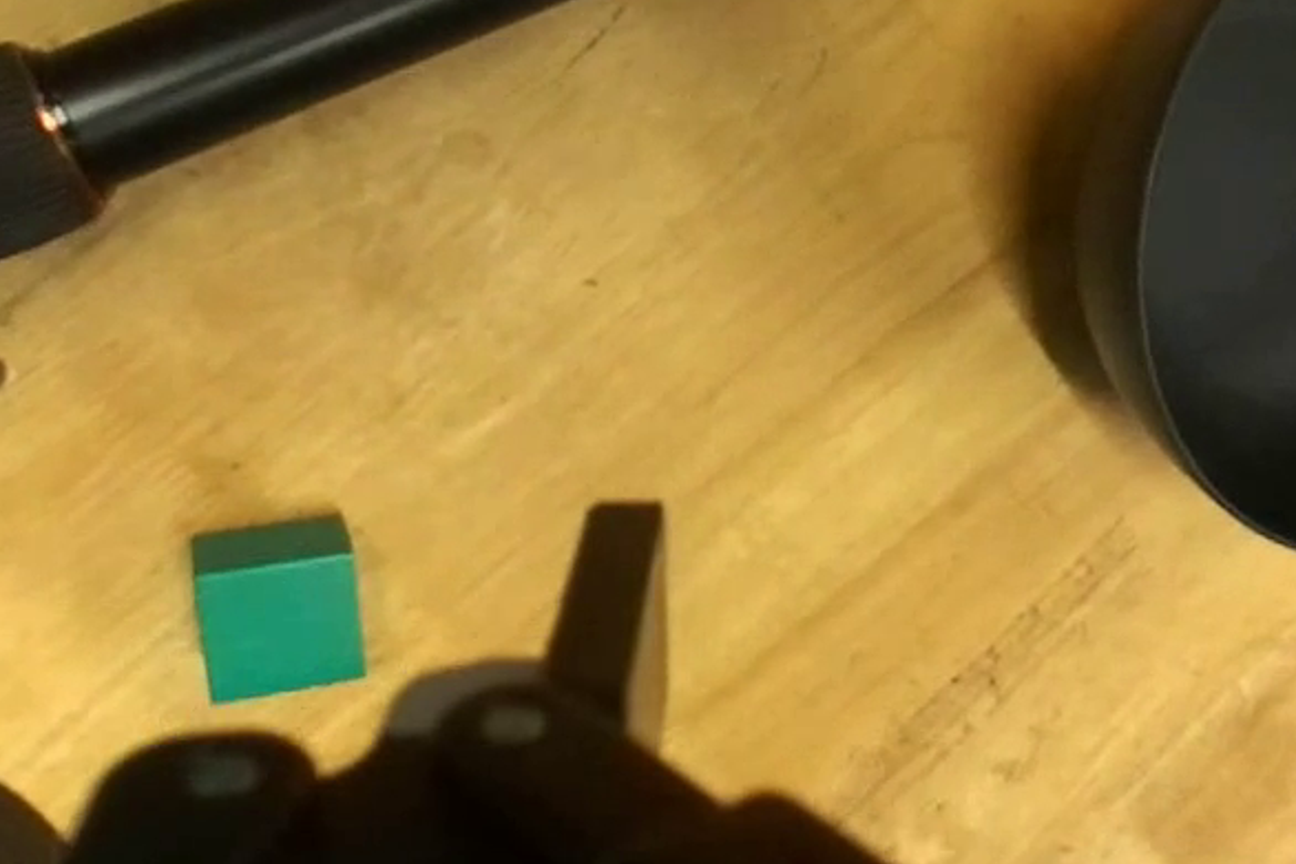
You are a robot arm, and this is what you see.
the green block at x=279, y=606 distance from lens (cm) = 36
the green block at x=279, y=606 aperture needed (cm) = 3
